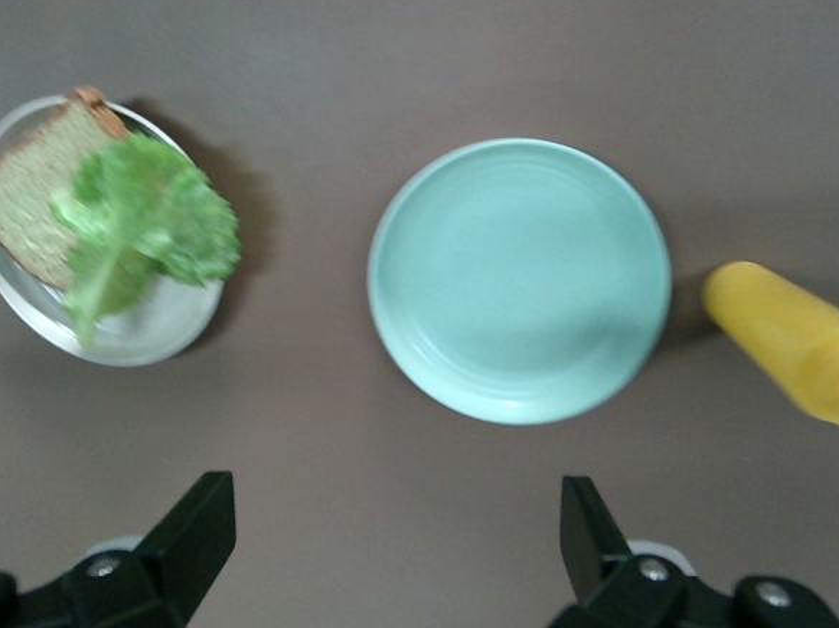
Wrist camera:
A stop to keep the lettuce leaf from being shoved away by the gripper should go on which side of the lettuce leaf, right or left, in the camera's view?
Left

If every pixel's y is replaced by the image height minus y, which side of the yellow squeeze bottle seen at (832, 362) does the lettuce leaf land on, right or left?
Left

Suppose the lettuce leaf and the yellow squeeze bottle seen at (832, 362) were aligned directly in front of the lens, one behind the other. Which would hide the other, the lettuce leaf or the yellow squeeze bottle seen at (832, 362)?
The yellow squeeze bottle

